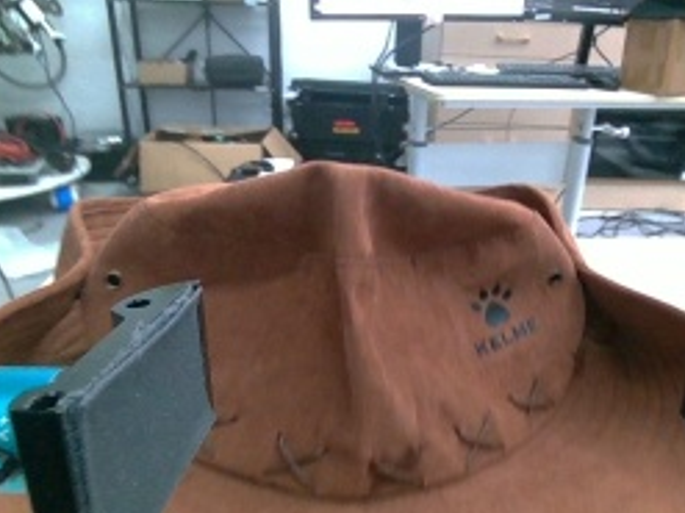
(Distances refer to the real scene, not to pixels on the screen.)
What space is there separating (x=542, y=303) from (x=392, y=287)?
77 mm

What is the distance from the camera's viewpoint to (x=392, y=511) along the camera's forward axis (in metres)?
0.206

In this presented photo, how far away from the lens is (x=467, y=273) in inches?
9.68

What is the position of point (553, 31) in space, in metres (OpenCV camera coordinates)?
(0.887, -0.940, 2.492)

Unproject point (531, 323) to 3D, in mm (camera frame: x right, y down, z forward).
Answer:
(83, 29, 258)

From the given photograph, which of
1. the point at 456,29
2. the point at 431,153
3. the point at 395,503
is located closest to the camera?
the point at 395,503

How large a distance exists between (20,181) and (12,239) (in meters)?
0.366

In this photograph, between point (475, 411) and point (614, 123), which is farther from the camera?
point (614, 123)

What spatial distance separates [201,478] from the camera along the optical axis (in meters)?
0.222

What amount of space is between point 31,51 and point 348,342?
283.3cm

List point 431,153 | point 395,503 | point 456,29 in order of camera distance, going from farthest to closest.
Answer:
point 456,29 > point 431,153 > point 395,503

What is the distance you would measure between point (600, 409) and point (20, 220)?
8.740ft

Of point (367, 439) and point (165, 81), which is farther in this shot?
point (165, 81)

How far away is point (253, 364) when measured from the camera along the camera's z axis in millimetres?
234

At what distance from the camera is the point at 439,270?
9.48 inches

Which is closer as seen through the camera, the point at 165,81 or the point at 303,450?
the point at 303,450

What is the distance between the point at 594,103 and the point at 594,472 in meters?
1.444

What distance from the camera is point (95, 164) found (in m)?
3.015

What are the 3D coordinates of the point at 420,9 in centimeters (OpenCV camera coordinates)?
(21.9, -68.1, 167.7)

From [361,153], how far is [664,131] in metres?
1.413

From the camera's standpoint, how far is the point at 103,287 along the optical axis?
253 mm

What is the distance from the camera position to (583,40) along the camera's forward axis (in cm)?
235.6

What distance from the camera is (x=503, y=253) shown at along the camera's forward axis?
0.247 m
